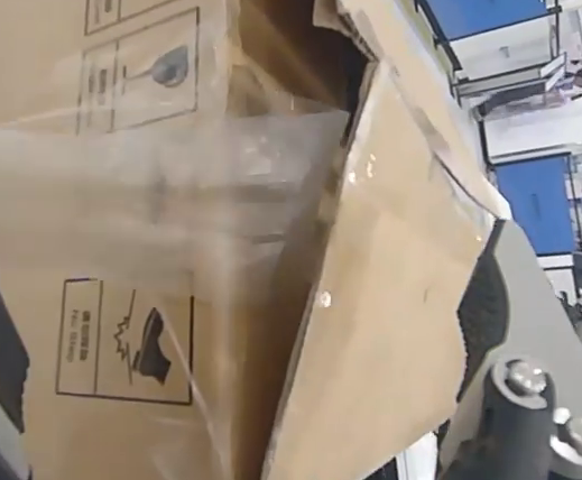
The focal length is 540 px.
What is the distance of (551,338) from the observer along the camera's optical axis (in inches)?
3.88

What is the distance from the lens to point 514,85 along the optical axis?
5.846m

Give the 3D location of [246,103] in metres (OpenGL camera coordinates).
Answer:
(-0.012, 0.038, -0.146)

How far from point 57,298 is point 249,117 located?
79 mm

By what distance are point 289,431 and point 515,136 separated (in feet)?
21.950

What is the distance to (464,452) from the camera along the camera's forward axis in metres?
0.081

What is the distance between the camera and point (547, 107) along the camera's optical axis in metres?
5.933

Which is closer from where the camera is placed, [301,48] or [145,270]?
[145,270]

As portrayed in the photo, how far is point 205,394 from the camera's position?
0.129 metres

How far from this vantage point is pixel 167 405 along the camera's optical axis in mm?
133

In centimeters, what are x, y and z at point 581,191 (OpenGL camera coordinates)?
(330.9, 56.7, -646.0)

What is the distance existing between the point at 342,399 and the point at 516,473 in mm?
78

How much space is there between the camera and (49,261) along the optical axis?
15.9cm

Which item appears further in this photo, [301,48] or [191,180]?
[301,48]

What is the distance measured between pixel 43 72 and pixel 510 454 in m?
0.179

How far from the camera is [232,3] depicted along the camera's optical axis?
0.482ft

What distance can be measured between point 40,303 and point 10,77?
3.55 inches

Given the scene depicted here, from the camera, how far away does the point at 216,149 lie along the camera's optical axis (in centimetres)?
13.8

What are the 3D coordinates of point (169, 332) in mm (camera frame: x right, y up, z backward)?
(-31, -24, -135)
